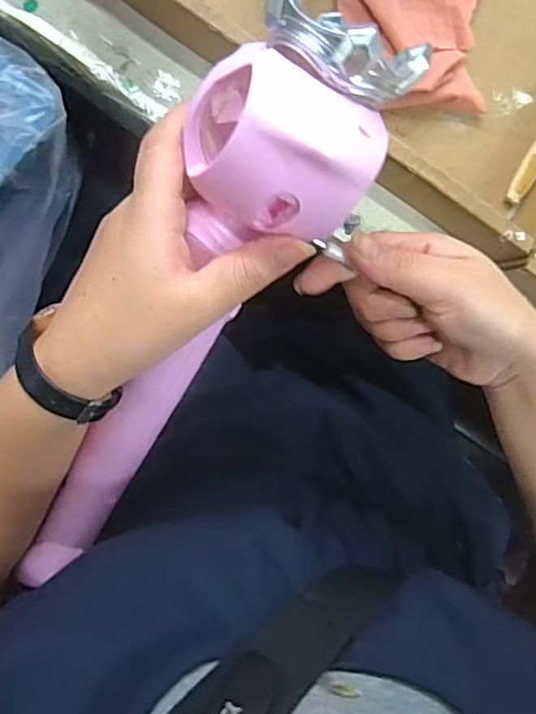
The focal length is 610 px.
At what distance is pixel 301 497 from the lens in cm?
40.6

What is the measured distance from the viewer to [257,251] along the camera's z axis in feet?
0.84

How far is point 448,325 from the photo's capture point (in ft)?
0.99

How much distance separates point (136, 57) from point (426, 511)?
0.38 meters

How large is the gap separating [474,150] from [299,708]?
0.36 m

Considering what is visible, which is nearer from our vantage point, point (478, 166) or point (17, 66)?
point (17, 66)

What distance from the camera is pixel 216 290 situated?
0.850 ft

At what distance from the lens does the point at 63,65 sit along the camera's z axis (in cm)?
39.6

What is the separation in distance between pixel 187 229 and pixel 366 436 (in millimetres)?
254

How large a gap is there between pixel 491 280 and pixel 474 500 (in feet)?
0.86

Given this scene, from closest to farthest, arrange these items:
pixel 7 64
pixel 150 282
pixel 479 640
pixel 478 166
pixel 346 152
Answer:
pixel 346 152
pixel 150 282
pixel 479 640
pixel 7 64
pixel 478 166

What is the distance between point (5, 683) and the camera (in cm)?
22.0

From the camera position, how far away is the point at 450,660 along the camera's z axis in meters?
0.27

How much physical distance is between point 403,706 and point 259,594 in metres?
0.07

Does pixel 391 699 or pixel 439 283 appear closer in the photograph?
pixel 391 699

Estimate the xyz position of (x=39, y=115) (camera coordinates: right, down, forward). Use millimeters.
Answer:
(-143, -154, 370)

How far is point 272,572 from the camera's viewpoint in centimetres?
30.2

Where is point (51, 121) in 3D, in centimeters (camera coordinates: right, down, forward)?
(-13.8, -15.3, 37.8)

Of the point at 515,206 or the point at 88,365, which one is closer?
the point at 88,365

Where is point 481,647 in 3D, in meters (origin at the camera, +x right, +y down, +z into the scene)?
(0.093, 0.123, 0.278)

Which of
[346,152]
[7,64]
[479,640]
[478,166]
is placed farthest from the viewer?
[478,166]

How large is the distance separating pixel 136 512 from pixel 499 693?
0.722ft

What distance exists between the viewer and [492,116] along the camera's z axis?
1.392ft
